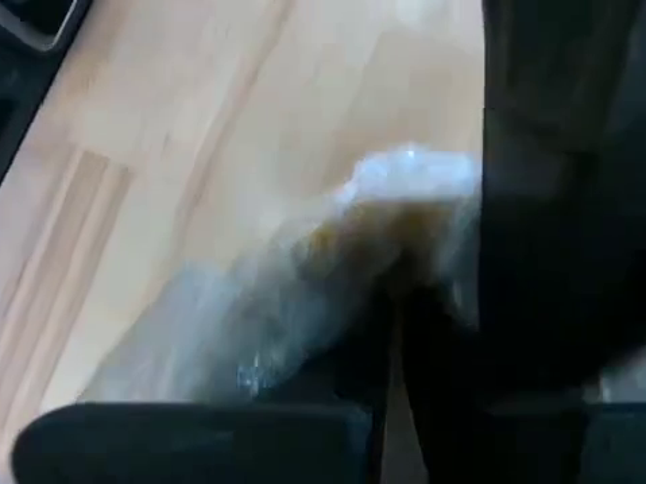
Operator: How far away does point (85, 291) sit from the point where this was shot? Reply in plain English.
Robot: Point (85, 291) sits about 135 millimetres away.
Operator: Distance, point (332, 130) to point (6, 104)? Reply in plain English.
Robot: approx 94 millimetres
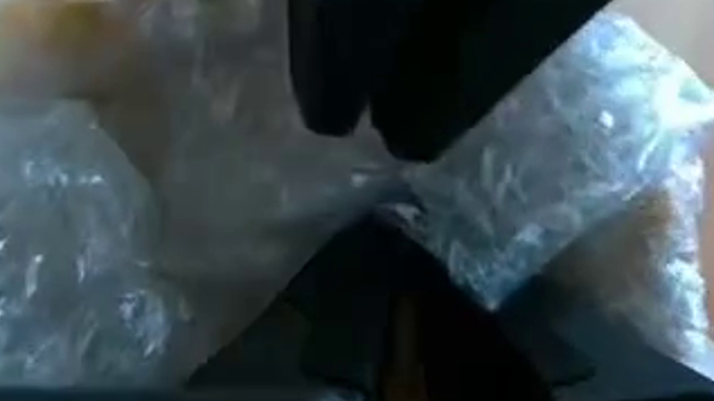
Operator: How far away does point (86, 129) sit from the point where this was shot? Reply in plain English.
Robot: Point (86, 129) sits about 97 millimetres away.
Operator: Distance, point (262, 273) to point (61, 183)? Reply in plain English.
Robot: approx 29 millimetres
